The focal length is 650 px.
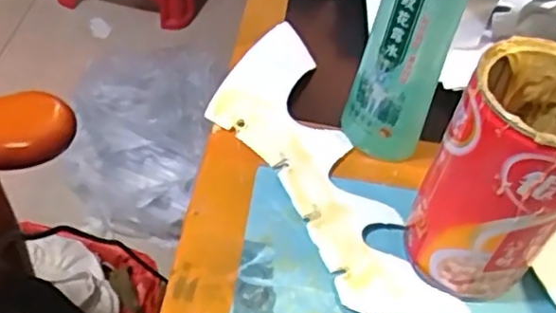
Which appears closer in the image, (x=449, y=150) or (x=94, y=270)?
(x=449, y=150)

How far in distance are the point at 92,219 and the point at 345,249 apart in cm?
96.4

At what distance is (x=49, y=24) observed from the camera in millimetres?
1545

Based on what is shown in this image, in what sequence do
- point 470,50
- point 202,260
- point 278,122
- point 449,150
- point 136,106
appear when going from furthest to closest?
point 136,106, point 470,50, point 278,122, point 202,260, point 449,150

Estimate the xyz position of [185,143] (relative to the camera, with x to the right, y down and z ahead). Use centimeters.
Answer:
(-16.5, -2.3, 115.5)

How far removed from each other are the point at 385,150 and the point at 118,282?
26.06 inches

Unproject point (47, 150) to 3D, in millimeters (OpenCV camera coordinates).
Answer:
(-184, -5, 520)

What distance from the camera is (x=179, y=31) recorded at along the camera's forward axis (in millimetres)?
1585

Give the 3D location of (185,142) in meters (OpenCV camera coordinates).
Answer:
(-0.165, -0.024, 1.155)

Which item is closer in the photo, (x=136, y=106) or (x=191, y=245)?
(x=191, y=245)

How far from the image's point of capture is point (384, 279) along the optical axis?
33.1cm

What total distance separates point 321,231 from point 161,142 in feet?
2.800

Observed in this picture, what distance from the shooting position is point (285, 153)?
0.380 meters

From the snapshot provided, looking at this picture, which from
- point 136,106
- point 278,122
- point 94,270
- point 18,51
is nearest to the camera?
point 278,122

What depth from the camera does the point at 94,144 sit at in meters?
1.217

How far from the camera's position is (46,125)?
0.514 m

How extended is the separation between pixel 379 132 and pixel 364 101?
0.021 meters

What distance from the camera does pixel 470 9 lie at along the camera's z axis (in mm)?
417

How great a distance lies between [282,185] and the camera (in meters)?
0.370

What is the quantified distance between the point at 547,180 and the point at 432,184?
0.206 ft

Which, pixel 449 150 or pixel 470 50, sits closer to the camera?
pixel 449 150

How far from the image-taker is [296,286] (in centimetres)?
33.1

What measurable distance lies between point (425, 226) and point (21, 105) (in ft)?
1.124
